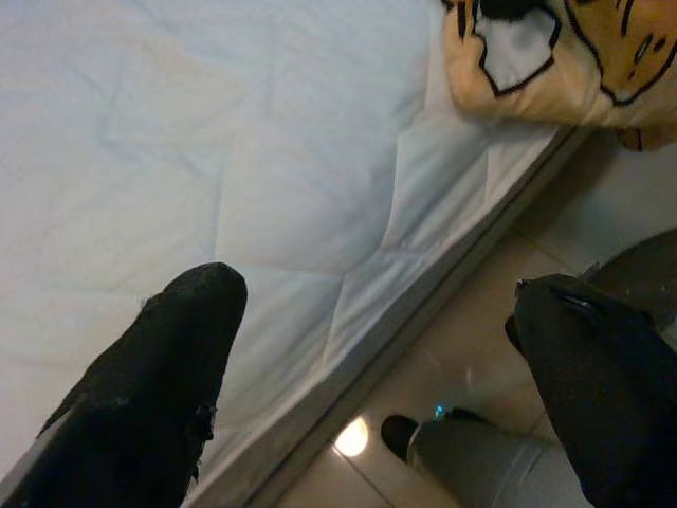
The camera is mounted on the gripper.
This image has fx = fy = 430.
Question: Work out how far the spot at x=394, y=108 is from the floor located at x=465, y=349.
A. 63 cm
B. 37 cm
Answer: A

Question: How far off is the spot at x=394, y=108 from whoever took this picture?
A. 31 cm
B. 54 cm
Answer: A

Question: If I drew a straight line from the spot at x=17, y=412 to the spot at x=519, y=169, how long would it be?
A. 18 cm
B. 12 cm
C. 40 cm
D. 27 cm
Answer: C

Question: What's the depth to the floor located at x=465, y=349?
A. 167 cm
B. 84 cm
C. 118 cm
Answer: B

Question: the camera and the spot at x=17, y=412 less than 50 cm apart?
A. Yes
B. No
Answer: A

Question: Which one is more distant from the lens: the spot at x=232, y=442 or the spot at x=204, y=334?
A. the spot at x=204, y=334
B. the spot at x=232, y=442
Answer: B

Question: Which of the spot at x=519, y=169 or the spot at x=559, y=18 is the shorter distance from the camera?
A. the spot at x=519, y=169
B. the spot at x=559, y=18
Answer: B

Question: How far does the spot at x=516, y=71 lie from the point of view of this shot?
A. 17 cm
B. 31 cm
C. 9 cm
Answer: B

